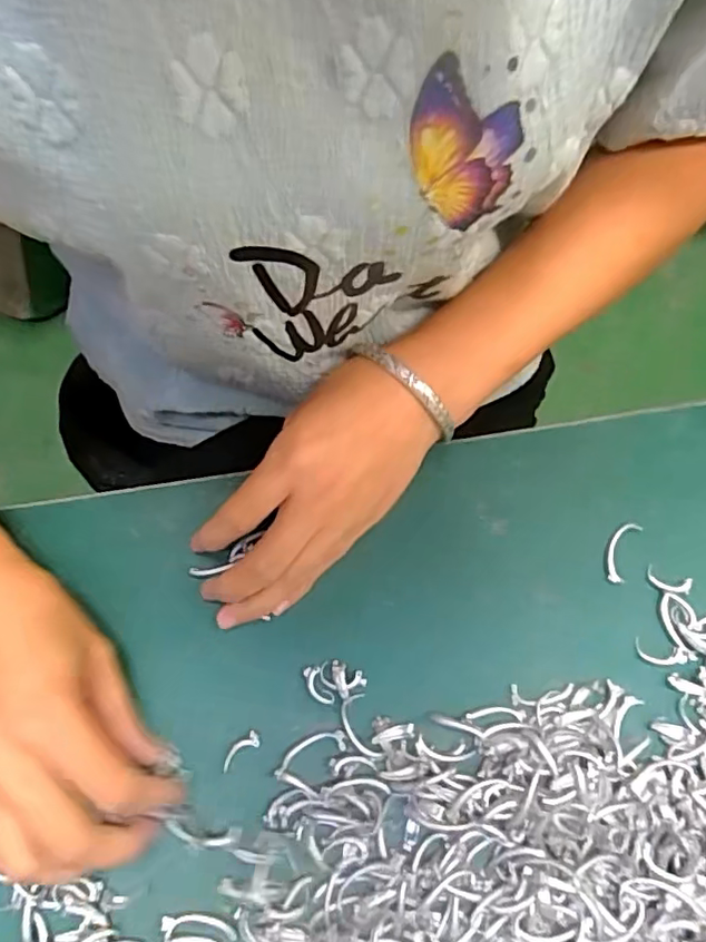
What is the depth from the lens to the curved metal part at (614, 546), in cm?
31.4
